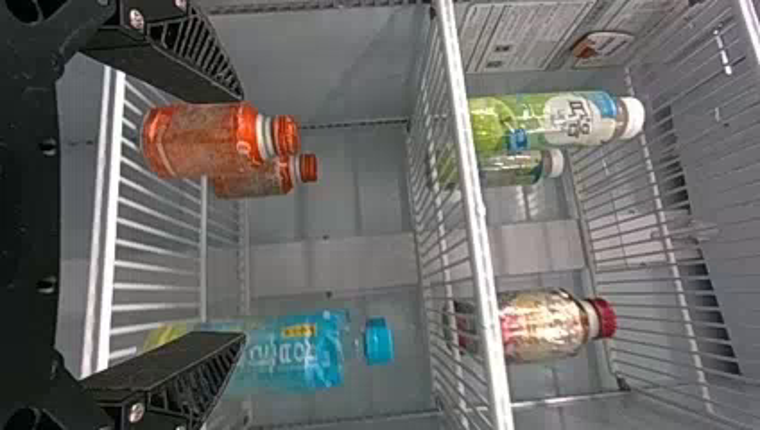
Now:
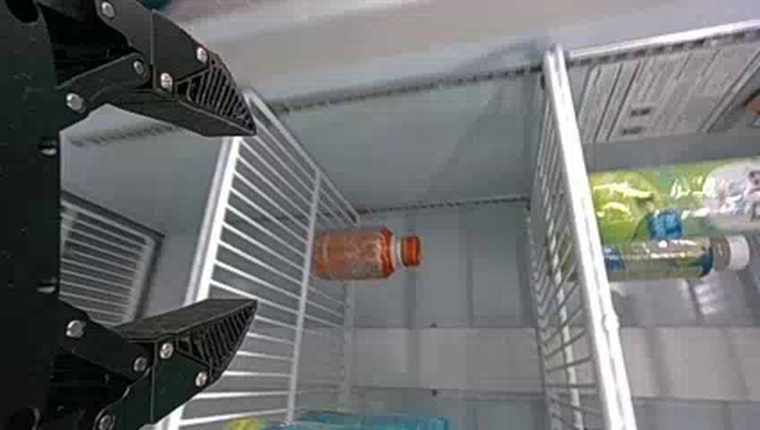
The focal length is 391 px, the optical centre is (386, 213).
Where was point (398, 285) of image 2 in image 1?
[291, 203]
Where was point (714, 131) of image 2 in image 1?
[549, 69]
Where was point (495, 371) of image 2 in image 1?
[381, 270]
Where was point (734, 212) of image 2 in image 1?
[558, 131]
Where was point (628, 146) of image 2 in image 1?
[491, 77]
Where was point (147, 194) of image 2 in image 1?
out of view
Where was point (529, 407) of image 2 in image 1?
[408, 295]
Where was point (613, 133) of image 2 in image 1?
[481, 65]
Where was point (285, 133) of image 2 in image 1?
hidden
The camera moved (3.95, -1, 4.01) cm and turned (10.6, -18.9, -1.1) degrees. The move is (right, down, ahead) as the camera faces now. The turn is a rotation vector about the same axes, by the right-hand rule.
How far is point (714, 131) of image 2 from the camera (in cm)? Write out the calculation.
Match in image 1: (549, 69)
Lens distortion: small
Without the rotation = (549, 69) rotated by (-10.6, 18.9, 1.1) degrees = (719, 130)
Shift in x = 719 − 714 = 5 px, too small to triangulate
Depth by eye ≈ 42.6 cm
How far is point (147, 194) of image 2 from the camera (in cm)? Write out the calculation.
Match in image 1: out of view, so can't triangulate
Depth by eye ≈ 61.5 cm
